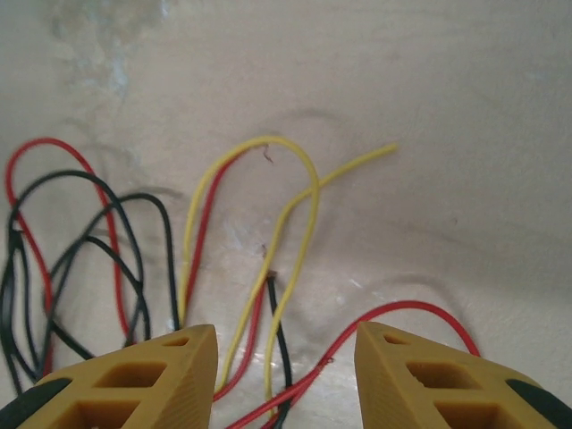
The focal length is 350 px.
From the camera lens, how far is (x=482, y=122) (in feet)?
0.454

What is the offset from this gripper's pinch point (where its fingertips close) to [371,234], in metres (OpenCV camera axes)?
(0.037, -0.024, 0.058)

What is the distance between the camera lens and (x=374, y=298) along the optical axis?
0.499ft

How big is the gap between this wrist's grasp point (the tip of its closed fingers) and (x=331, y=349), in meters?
0.057

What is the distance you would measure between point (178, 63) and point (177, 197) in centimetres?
6.8

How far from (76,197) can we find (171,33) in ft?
0.343

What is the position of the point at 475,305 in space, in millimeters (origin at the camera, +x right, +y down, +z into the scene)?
(77, 37, 141)

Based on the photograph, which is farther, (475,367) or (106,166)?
(106,166)

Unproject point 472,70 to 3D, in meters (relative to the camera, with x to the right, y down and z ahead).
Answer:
(0.075, -0.057, 0.139)

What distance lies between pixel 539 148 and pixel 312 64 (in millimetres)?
98

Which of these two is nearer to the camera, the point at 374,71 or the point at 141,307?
the point at 374,71

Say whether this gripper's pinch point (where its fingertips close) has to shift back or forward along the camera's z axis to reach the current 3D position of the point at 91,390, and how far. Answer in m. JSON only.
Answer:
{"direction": "back", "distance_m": 0.032}

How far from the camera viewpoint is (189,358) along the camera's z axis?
0.073m

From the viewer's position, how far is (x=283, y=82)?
162mm

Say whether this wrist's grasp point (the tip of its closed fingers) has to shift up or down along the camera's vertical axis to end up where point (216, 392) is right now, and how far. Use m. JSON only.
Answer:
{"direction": "down", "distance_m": 0.055}

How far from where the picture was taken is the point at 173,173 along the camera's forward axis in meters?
0.180

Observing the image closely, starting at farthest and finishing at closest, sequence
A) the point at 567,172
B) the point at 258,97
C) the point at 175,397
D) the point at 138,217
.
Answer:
the point at 138,217
the point at 258,97
the point at 567,172
the point at 175,397

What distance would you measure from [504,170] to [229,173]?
4.63 inches

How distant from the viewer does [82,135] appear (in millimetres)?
196

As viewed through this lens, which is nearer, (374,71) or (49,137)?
(374,71)

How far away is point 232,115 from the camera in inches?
6.67

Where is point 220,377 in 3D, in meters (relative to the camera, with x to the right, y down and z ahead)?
(-0.031, 0.082, 0.173)

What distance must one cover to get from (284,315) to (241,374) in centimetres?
3.7

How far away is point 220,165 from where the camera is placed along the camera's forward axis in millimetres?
172

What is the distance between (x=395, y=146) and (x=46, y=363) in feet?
0.739

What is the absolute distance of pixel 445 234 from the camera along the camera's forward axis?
14.3 centimetres

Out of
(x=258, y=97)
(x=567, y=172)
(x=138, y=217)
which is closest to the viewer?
(x=567, y=172)
